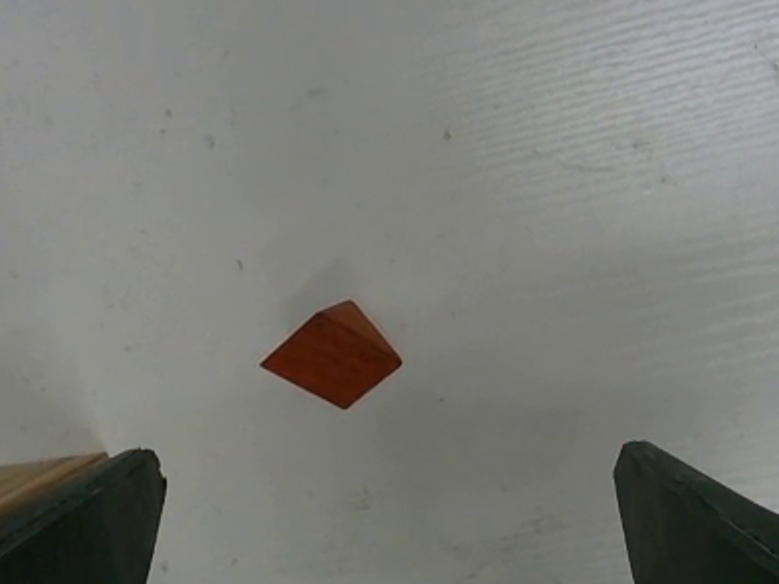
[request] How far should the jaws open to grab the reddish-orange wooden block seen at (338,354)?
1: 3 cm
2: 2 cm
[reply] 1
